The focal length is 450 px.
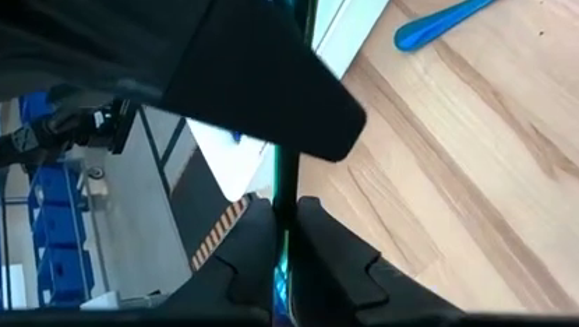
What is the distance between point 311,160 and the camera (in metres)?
0.393

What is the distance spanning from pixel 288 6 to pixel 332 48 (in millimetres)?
250

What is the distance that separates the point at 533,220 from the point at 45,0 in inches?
10.30

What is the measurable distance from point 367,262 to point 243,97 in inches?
1.36

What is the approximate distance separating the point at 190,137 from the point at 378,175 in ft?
6.805

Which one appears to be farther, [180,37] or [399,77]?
[399,77]

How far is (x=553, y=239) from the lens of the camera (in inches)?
9.94

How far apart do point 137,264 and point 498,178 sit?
2999mm

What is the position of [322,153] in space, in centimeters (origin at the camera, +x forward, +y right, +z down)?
(8.8, 0.6, -0.2)

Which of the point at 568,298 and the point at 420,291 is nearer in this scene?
the point at 420,291

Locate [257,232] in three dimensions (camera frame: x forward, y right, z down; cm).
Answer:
(8.4, -0.6, 1.3)

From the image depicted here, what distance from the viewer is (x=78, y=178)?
11.498 ft

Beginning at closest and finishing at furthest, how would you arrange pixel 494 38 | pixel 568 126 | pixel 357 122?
pixel 357 122
pixel 568 126
pixel 494 38

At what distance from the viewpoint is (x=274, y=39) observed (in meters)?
0.077

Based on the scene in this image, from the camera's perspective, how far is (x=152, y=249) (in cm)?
274.6

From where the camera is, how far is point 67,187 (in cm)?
339.0

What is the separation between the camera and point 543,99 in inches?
9.95

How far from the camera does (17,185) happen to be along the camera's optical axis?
3.437 metres

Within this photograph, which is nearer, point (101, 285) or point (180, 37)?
point (180, 37)

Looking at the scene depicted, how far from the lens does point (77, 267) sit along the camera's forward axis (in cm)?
305.2

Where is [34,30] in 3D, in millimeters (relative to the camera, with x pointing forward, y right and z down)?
(70, -43, -22)

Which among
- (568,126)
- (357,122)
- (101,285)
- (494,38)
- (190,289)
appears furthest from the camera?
(101,285)

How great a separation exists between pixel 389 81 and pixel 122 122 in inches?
20.98
